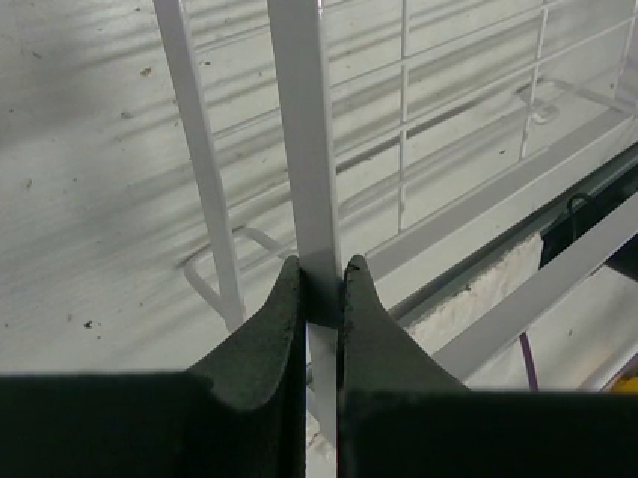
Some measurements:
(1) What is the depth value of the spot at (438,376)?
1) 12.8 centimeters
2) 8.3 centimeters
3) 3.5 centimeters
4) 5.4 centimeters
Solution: 2) 8.3 centimeters
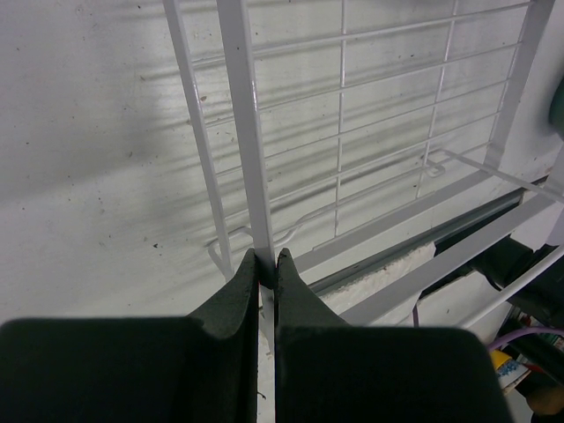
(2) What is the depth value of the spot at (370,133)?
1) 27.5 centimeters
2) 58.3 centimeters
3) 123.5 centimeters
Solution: 1) 27.5 centimeters
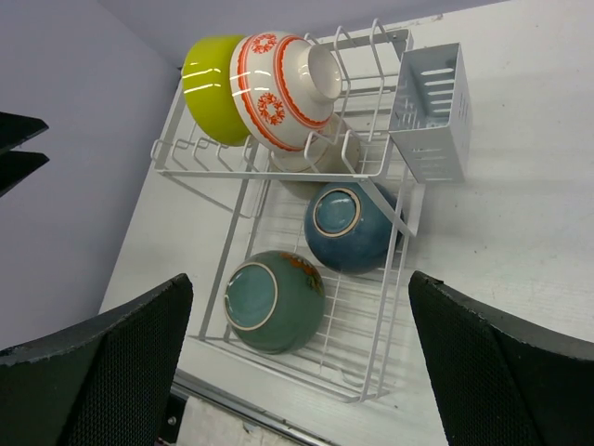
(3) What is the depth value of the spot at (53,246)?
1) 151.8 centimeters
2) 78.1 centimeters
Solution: 2) 78.1 centimeters
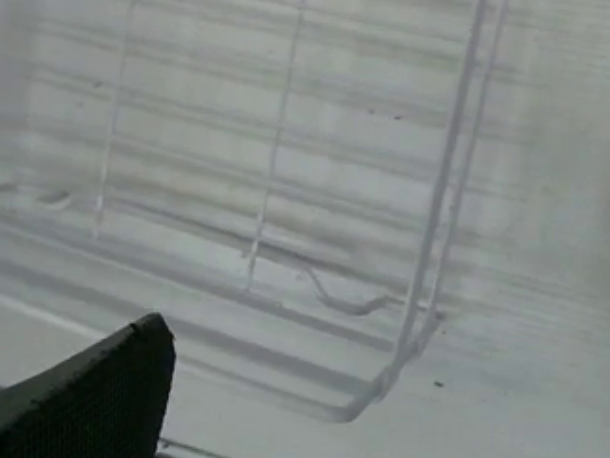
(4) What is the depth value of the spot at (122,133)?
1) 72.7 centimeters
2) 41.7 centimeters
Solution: 2) 41.7 centimeters
